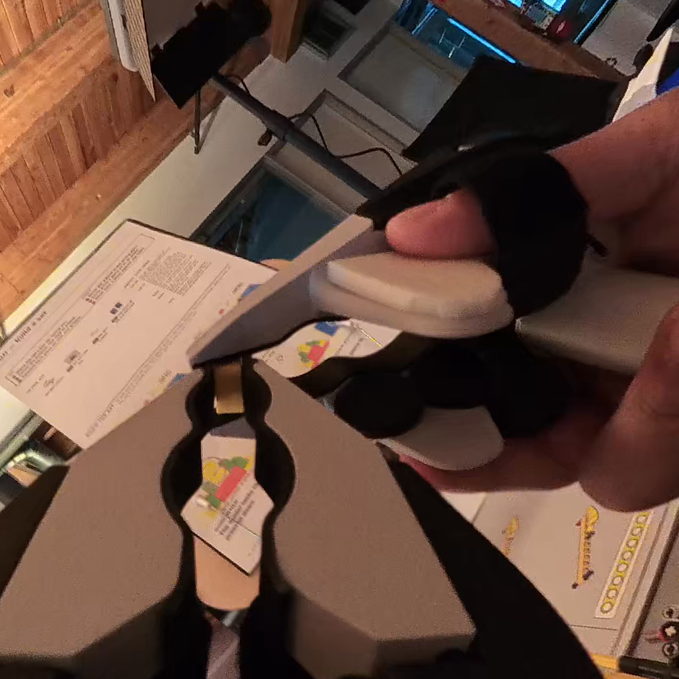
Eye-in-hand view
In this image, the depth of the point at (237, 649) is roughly 39.5 cm.
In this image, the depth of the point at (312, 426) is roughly 10.5 cm.
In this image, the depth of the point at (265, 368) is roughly 12.5 cm.
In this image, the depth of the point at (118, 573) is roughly 6.4 cm.
